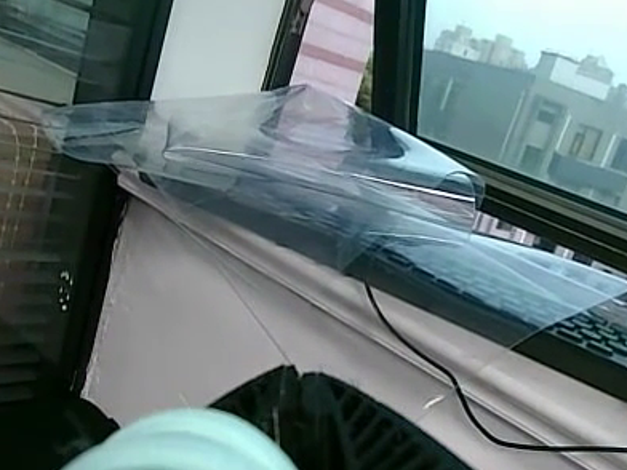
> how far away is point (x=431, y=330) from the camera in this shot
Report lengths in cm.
53.1
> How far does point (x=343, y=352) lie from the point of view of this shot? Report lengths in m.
0.589
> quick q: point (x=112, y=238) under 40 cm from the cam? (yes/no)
no
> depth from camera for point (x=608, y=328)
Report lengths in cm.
52.9
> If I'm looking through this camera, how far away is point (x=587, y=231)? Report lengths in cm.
73.4
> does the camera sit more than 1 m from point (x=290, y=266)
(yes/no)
no
